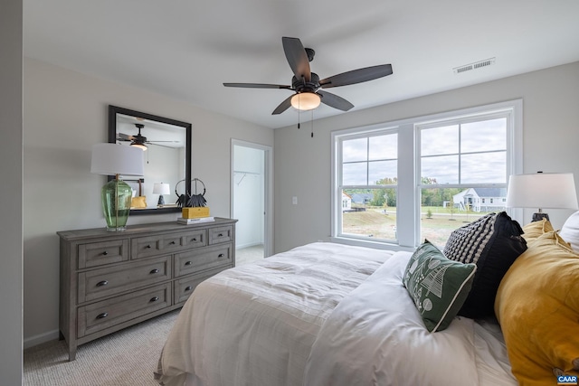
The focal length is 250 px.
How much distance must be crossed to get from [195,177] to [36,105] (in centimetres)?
162

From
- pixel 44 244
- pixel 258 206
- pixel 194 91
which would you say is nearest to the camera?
pixel 44 244

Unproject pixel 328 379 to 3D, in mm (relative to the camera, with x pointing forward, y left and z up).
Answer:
(914, -147, -695)

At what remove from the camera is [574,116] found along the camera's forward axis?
7.30 feet

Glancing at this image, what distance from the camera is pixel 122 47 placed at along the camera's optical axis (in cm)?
199

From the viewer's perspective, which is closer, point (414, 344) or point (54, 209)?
point (414, 344)

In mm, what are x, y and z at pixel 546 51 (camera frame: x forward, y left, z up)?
(2059, -2162, 1185)

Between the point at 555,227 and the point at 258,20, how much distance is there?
324 centimetres

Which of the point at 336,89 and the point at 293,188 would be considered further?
the point at 293,188

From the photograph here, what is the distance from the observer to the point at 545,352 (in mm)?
670

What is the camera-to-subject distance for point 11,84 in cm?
94

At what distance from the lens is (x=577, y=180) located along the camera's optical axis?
2225mm

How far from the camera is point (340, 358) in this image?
3.01ft

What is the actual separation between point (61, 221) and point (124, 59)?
5.30 ft

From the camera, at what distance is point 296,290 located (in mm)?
1345

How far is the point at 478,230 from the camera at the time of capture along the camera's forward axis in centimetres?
116

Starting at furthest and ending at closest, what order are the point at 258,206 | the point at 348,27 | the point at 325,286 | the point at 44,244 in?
the point at 258,206, the point at 44,244, the point at 348,27, the point at 325,286

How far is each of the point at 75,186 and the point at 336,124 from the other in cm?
326

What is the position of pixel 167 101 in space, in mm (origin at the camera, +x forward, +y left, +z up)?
(3053, 1516, 1138)

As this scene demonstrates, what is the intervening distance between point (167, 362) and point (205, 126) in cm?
284

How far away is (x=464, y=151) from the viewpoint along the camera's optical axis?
288 centimetres

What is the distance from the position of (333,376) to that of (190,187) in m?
2.91

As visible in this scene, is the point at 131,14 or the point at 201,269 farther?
the point at 201,269
